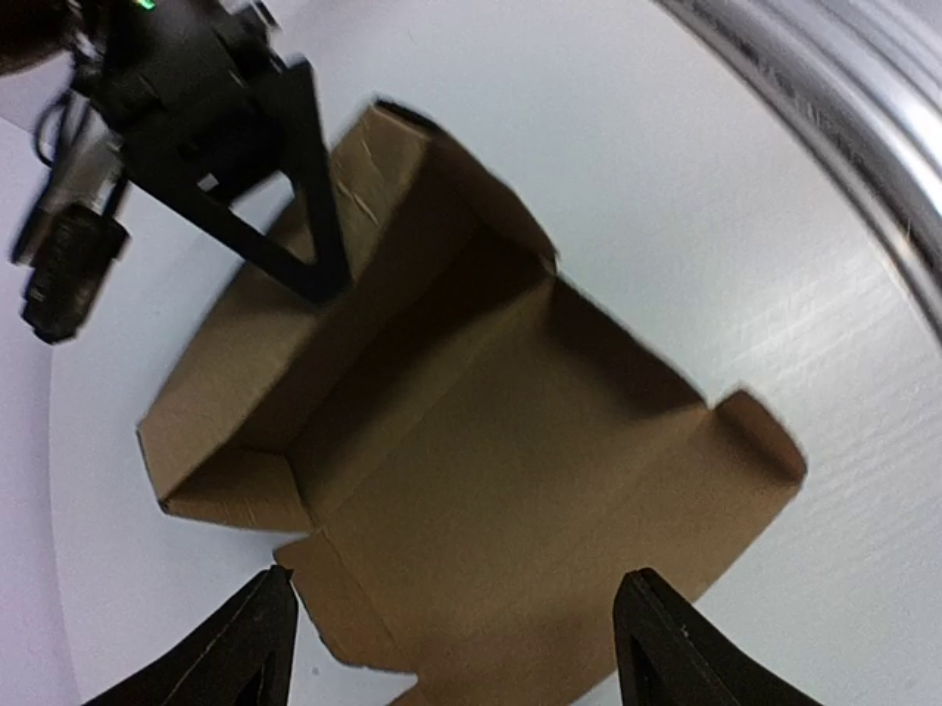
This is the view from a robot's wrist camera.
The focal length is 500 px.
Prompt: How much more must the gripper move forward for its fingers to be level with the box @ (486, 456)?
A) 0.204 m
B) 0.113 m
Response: B

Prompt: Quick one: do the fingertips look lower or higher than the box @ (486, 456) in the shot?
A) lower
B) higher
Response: A

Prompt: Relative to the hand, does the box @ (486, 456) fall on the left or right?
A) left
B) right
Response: B

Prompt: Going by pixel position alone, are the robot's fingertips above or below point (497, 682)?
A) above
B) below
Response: A

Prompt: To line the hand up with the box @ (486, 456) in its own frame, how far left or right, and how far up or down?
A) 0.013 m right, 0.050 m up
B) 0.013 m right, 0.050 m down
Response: B

